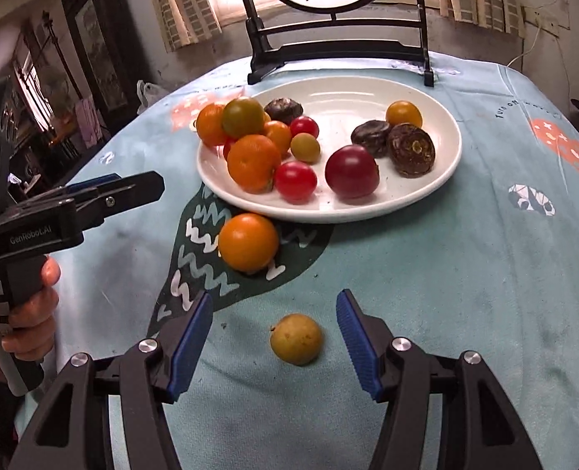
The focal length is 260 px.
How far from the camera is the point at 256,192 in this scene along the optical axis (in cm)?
20.7

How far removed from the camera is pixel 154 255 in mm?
200

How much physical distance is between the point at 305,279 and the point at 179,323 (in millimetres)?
90

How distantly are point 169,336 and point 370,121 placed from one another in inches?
9.17

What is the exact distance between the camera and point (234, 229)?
0.156 m

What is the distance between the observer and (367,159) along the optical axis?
0.526ft

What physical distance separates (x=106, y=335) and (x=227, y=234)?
0.441ft

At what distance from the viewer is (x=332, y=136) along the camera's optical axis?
0.250 metres

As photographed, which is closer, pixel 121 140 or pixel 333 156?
pixel 333 156

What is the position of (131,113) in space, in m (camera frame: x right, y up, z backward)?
(-1.028, 0.798, -1.306)

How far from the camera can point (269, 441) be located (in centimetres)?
9.9

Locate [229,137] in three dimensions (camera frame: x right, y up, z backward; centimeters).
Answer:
(-5.7, 9.3, -22.7)

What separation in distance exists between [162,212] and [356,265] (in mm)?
194

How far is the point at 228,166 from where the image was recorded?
201 millimetres

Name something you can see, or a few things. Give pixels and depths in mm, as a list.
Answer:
- white plate (441,171): 157 mm
- loose orange (248,242): 154 mm
- small yellow-brown round fruit (297,338): 115 mm

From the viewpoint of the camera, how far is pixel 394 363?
0.071 metres

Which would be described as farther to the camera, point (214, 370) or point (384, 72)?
point (384, 72)
